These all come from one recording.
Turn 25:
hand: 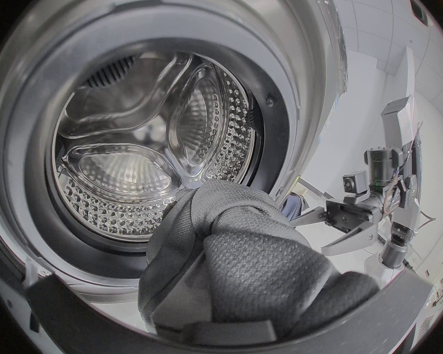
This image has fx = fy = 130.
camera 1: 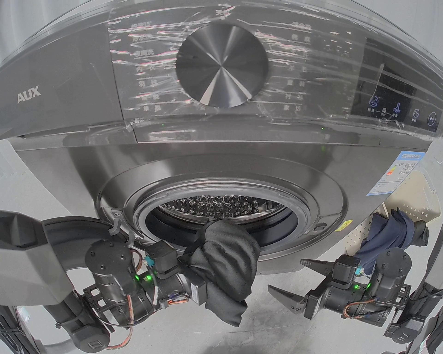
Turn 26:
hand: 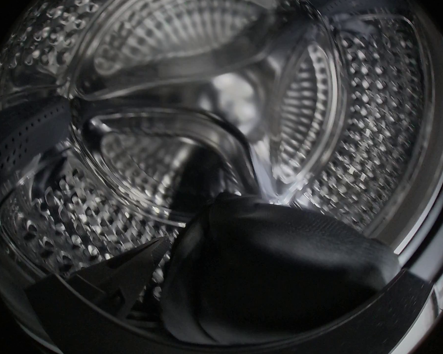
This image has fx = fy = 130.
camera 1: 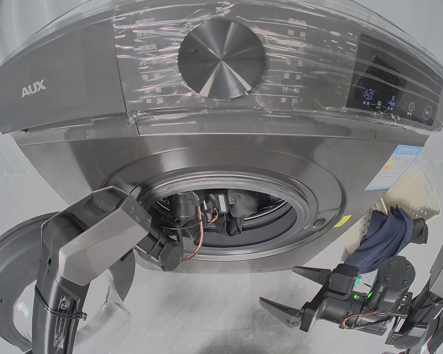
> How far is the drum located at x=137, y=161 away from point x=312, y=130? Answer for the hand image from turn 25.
roughly 43.2 cm
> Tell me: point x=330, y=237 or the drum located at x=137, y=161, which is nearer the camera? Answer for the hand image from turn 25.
That's the drum located at x=137, y=161.
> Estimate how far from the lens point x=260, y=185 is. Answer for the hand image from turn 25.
Looks like 23.4 cm.
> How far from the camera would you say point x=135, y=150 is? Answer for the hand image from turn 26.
17.3 cm.
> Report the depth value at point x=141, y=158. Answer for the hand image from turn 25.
That's 33.7 cm.
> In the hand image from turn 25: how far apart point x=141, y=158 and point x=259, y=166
Somewhere around 32.2 cm.
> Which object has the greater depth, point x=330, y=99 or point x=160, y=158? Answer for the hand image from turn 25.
Point x=160, y=158 is deeper.
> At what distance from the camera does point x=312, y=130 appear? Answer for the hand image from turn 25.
That's 18.4 cm.
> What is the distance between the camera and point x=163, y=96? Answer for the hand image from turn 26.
Somewhere near 13.4 cm.
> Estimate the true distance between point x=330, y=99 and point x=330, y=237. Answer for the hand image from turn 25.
Around 138.3 cm, point to point.
